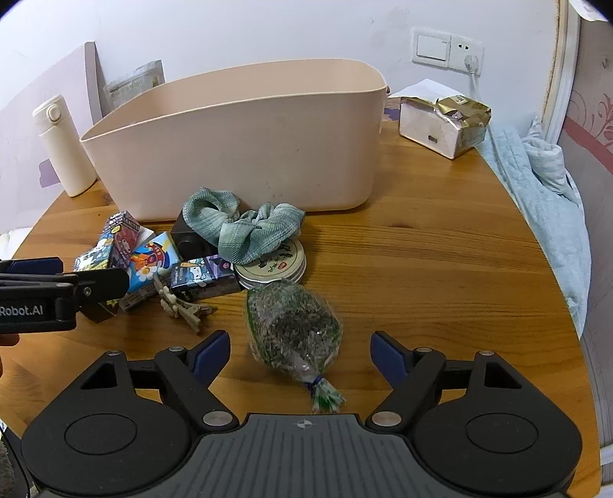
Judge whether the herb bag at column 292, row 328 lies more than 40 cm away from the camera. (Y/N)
N
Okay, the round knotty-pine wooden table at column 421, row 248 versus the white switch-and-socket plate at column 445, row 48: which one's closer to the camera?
the round knotty-pine wooden table
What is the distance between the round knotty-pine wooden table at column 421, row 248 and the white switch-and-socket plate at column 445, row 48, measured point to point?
approximately 54.8 cm
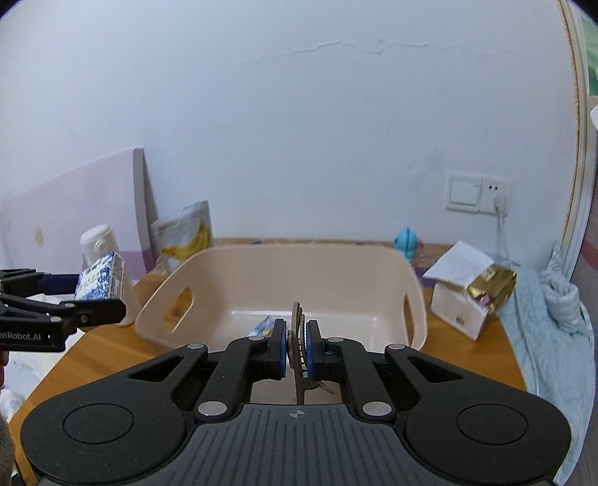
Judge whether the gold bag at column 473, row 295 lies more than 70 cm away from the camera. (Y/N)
N
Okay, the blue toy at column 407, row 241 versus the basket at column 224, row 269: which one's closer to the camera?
the basket
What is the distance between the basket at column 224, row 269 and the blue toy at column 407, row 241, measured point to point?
approximately 35.1 cm
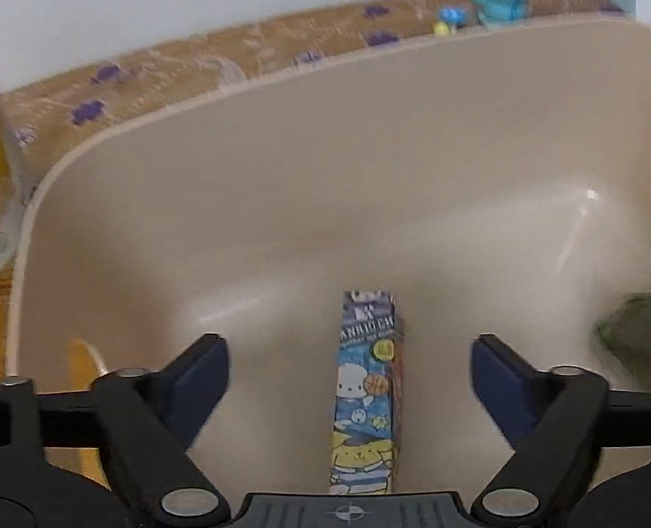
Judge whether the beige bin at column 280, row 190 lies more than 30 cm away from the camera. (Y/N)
N
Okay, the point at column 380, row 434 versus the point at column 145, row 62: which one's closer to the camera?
the point at column 380, row 434
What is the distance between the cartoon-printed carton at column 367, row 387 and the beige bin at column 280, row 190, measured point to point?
approximately 9.3 cm
